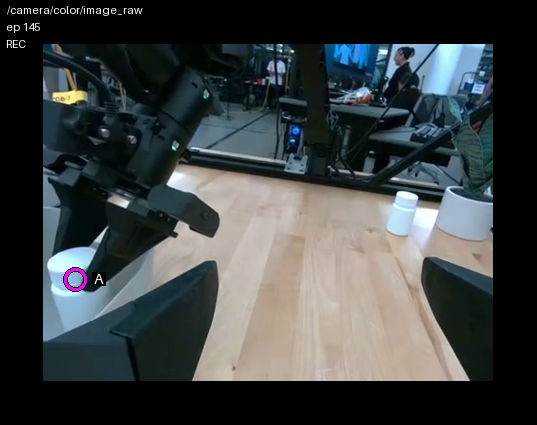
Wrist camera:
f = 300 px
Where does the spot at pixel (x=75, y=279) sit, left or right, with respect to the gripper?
Left
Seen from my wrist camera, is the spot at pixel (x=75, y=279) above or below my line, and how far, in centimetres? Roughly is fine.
Down: 7 centimeters
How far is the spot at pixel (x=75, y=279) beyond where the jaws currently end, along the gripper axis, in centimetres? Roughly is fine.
Roughly 10 centimeters
